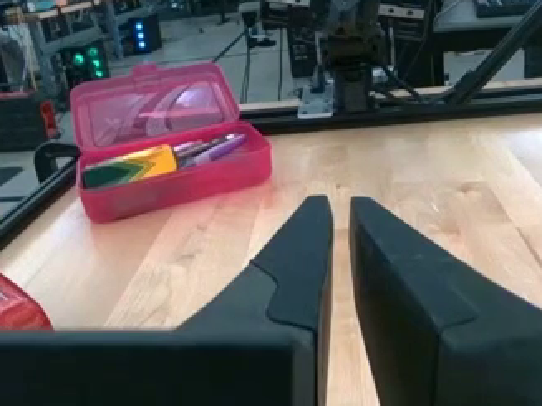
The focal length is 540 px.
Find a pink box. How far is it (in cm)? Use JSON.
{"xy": [158, 106], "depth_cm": 72.5}
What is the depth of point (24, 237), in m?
0.548
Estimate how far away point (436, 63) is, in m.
1.158
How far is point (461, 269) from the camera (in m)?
0.073
